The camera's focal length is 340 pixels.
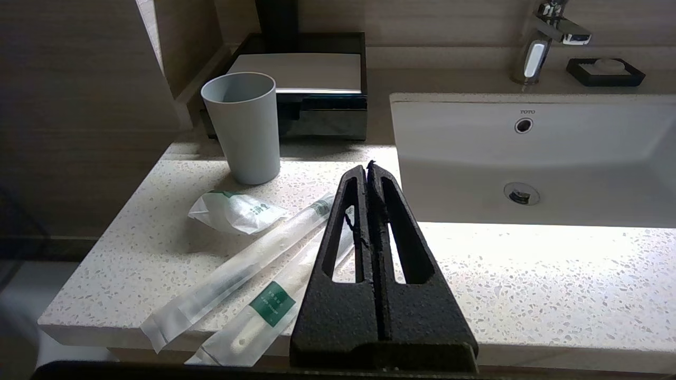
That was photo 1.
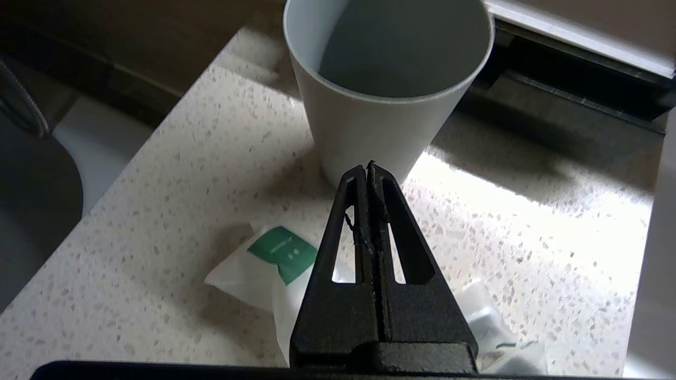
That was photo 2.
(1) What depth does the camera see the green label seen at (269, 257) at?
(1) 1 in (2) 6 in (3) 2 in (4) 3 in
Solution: 2
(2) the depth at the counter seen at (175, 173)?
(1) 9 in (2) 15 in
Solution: 1
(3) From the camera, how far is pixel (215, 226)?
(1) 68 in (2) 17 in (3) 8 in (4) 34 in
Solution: 3
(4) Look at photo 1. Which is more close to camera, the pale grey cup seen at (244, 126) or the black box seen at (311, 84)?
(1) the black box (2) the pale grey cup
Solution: 2
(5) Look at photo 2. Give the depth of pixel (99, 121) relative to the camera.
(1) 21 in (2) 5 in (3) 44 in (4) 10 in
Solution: 1
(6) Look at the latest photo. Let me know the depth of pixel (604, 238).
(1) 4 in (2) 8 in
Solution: 2
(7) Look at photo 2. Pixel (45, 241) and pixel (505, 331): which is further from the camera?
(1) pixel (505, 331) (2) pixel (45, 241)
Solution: 2
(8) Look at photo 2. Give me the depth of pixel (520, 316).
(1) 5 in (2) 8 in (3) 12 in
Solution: 2
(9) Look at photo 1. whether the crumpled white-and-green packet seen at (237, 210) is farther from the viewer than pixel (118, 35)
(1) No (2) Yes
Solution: 1
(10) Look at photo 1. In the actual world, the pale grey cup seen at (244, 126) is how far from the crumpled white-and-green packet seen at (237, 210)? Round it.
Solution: 3 in
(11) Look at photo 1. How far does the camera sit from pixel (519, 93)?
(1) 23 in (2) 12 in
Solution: 1
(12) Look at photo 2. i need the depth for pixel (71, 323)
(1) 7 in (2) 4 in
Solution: 1
